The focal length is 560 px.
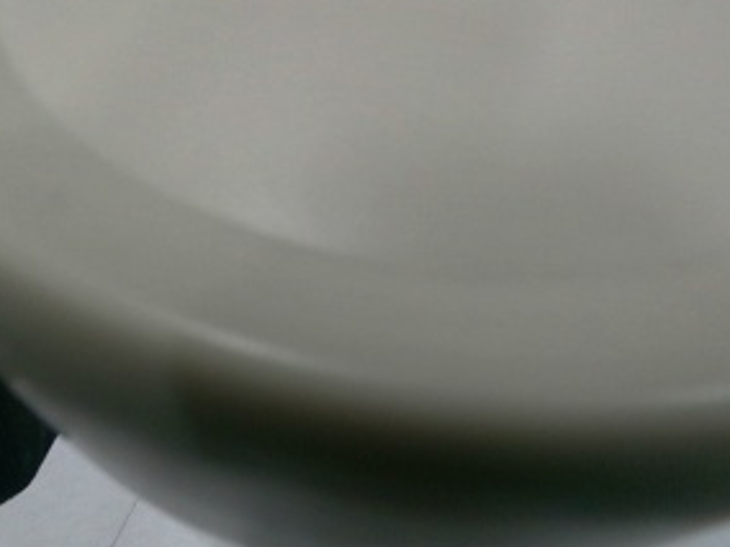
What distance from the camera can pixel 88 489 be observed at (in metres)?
0.165

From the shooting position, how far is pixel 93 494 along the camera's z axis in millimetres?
164

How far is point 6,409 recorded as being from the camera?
7.0 cm

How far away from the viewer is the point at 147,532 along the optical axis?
160mm

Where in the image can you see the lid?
[397, 219]

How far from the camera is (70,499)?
0.163 meters

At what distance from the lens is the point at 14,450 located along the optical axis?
71 mm
